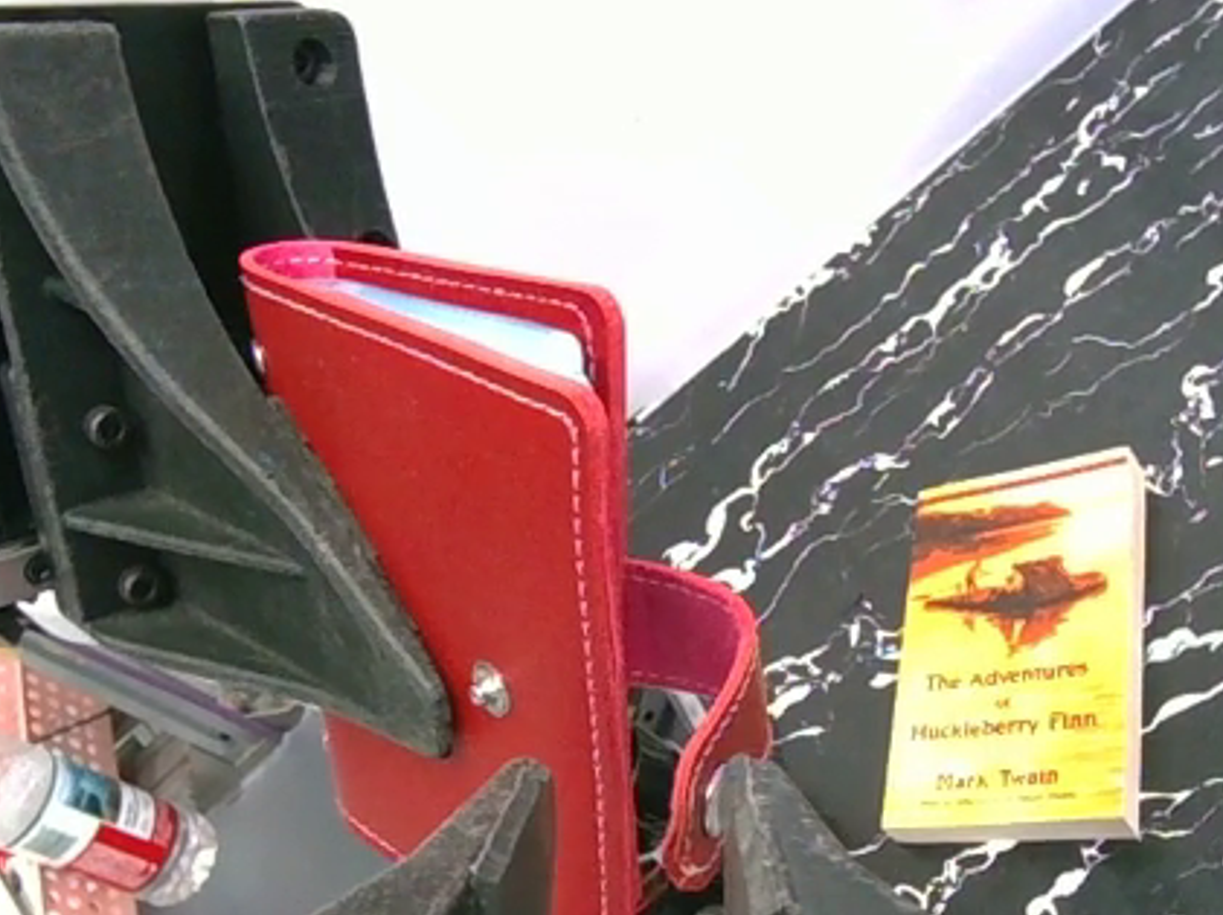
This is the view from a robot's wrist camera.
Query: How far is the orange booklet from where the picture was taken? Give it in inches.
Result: 21.5 inches
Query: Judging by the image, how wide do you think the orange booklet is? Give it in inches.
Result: 4.2 inches
